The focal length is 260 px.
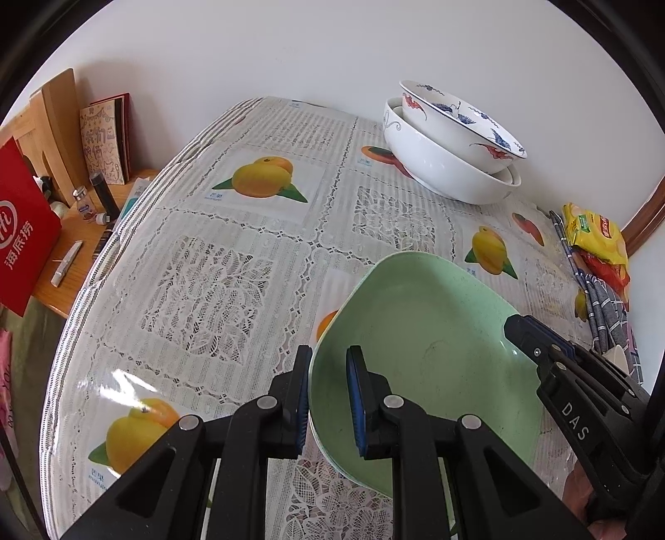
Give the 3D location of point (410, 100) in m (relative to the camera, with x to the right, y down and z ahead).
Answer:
(0.087, -0.202, 0.208)

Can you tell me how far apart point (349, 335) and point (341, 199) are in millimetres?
145

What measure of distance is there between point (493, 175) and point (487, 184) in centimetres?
6.4

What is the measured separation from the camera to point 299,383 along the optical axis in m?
0.087

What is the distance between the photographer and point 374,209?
0.231 metres

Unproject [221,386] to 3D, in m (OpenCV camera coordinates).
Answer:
(-0.062, 0.057, 0.133)

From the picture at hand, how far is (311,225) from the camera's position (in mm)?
203

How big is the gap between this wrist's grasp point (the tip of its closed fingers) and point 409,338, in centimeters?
5.1

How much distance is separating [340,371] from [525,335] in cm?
12.4

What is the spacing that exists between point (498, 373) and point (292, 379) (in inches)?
5.80

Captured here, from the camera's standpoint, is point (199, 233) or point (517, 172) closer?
point (199, 233)

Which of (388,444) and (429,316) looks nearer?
(388,444)

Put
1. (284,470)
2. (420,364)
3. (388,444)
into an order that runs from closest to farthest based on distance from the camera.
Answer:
(388,444) < (284,470) < (420,364)

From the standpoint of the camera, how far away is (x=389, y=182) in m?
0.259

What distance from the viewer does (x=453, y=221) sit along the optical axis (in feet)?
0.816

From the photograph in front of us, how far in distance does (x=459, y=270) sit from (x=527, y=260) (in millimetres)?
208

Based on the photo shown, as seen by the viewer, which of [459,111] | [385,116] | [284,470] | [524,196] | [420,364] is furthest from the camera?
[524,196]

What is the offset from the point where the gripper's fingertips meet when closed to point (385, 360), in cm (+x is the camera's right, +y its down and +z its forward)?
(3.3, 0.5, 0.8)

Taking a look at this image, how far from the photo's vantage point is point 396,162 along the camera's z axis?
0.288 meters

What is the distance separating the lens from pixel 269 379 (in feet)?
0.464

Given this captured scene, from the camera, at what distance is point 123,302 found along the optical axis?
139 mm

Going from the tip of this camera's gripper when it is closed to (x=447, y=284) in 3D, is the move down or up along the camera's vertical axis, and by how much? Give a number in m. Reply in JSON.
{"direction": "up", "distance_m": 0.038}

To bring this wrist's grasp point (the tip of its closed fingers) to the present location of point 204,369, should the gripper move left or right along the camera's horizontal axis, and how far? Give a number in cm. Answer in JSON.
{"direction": "left", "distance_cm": 7.4}

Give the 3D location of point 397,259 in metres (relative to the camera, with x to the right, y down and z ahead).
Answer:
(0.041, -0.018, 0.150)

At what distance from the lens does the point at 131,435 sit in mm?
101

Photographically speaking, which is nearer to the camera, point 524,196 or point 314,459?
point 314,459

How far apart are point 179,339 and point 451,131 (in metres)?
0.290
